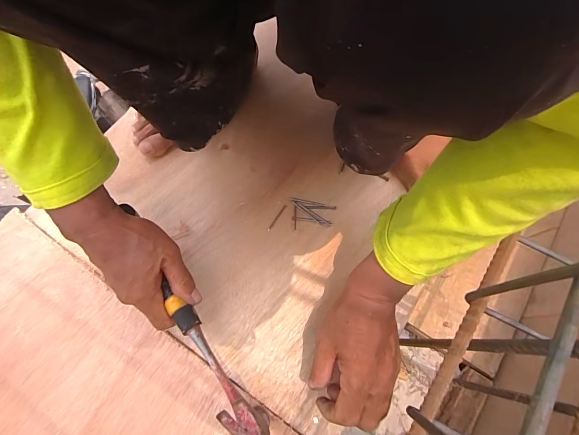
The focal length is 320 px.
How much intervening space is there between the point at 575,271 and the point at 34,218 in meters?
0.556

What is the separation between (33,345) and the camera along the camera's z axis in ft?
1.194

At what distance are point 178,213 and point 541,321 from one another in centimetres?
56.8

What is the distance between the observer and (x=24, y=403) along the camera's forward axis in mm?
342

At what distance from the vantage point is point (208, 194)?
43.9 centimetres

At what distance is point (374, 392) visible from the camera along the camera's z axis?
11.29 inches

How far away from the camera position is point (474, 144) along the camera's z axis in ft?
0.763

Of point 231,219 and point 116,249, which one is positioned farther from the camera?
point 231,219

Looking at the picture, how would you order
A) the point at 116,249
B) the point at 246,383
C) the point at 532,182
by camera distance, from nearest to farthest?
the point at 532,182 < the point at 116,249 < the point at 246,383

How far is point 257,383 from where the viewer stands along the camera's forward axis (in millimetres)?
363

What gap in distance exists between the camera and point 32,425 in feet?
1.099

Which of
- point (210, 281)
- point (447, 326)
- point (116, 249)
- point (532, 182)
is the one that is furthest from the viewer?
point (447, 326)

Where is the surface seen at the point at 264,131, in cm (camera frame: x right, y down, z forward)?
(-3.7, -12.4, 47.0)

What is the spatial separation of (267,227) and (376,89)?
0.797 ft

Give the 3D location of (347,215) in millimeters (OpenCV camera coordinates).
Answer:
(76, -3, 433)

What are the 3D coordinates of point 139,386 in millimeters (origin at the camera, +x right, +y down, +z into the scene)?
(-165, 186, 351)

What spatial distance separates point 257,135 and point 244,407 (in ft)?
1.122

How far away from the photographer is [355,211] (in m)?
0.436

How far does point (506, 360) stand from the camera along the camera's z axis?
538 millimetres

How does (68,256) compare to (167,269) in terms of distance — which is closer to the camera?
(167,269)

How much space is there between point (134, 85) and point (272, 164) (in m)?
0.249

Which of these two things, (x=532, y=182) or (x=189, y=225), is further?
(x=189, y=225)

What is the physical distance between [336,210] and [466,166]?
0.688ft
